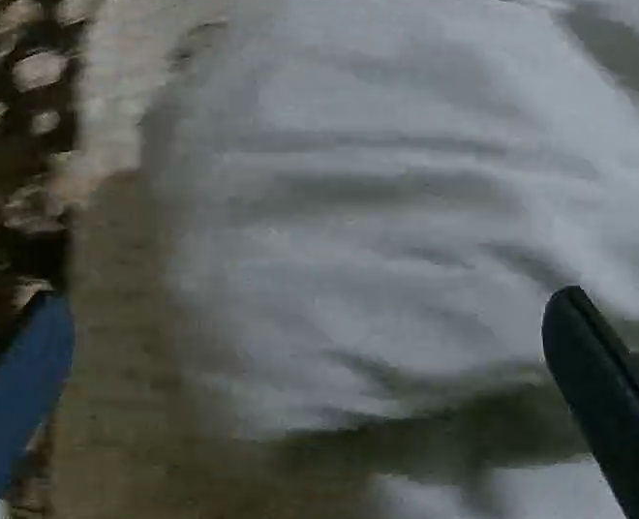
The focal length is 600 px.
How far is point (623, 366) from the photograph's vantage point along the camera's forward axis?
90mm

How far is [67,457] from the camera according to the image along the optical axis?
0.28 metres

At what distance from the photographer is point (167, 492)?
261mm

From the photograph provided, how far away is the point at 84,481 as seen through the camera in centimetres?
27.1

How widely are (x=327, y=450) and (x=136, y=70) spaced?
0.28 meters

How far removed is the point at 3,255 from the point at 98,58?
0.16 meters

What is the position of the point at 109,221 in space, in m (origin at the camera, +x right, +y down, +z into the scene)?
(-0.122, -0.020, 0.336)

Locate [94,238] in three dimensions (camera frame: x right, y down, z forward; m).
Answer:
(-0.130, -0.009, 0.333)

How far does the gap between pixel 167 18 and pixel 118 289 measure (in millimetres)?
204

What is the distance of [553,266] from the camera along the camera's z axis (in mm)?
190

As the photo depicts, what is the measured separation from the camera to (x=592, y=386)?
0.10 meters

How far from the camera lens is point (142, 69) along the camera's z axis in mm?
381

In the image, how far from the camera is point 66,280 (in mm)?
325

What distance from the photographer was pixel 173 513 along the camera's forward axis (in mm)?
257

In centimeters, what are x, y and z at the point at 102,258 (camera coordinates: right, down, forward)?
(-12.3, 0.2, 32.6)
